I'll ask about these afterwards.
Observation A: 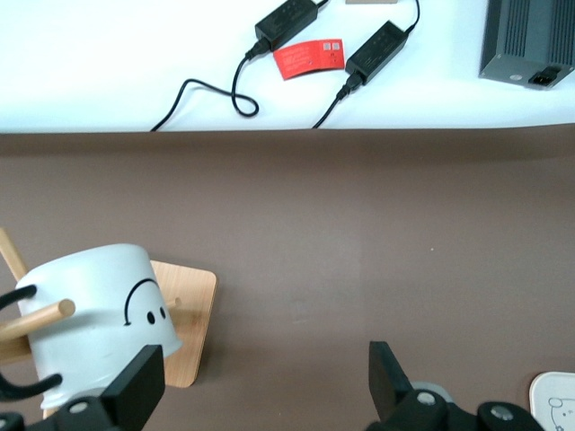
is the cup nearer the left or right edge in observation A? Left
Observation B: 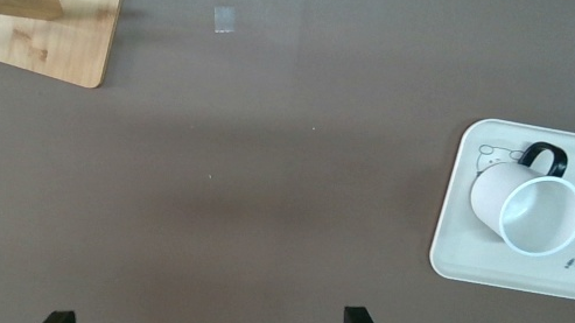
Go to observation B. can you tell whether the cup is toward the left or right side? Right
